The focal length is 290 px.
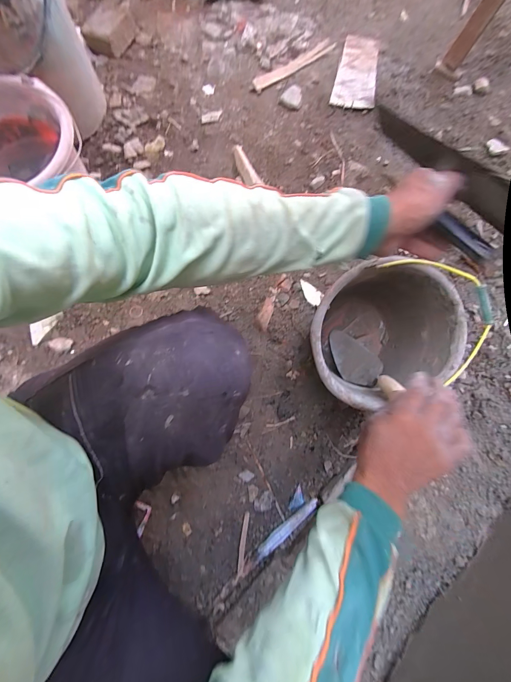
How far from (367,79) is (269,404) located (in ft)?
3.43

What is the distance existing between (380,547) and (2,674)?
0.29 metres

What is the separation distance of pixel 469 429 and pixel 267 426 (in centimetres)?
48.3

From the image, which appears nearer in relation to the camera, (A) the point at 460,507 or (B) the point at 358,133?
(A) the point at 460,507

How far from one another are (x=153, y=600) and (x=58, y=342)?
22.19 inches

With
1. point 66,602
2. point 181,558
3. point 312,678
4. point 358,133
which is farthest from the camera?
point 358,133

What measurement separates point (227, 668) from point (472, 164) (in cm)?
51.8

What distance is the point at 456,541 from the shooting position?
1.929 ft

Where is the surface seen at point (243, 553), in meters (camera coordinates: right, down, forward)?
(-0.024, 0.443, 0.612)

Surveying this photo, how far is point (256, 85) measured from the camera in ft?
2.93

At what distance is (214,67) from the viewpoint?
92.2 centimetres

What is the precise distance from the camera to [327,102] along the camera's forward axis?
90.1 cm

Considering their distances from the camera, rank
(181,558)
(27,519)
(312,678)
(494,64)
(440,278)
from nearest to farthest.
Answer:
(27,519)
(312,678)
(440,278)
(181,558)
(494,64)

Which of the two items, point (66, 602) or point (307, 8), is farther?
point (307, 8)

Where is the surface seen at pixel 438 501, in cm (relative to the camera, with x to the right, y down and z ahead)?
(37.8, 33.2, 60.5)

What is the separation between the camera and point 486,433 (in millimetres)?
695

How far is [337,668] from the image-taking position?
0.22 m

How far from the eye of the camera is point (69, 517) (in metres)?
0.24

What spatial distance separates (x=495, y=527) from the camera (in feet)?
1.99

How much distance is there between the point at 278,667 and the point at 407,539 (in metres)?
0.50

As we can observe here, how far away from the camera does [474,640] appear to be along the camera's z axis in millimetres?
472

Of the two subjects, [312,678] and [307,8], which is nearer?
[312,678]

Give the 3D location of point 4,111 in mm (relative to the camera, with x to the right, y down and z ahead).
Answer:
(-542, -494, 633)
